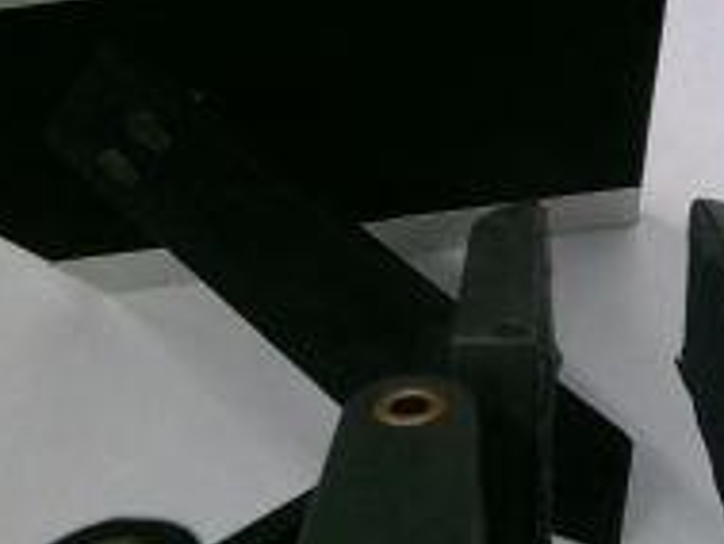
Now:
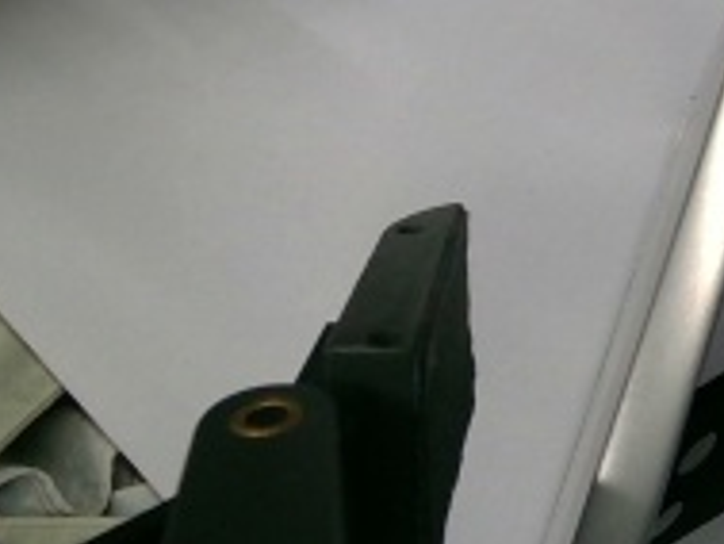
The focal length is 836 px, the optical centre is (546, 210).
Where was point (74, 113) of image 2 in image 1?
out of view
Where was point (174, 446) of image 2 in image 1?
out of view
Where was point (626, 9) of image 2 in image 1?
hidden
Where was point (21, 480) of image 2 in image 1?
out of view
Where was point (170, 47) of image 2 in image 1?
hidden
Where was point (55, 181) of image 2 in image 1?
out of view
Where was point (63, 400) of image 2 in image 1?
out of view
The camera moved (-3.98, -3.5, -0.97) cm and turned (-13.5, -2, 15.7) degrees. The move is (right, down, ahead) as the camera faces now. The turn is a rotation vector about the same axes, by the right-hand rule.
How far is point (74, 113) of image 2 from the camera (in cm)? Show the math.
In image 1: out of view, so can't triangulate
Depth ≈ 30.7 cm
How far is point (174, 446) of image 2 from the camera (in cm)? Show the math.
In image 1: out of view, so can't triangulate
Depth ≈ 25.6 cm
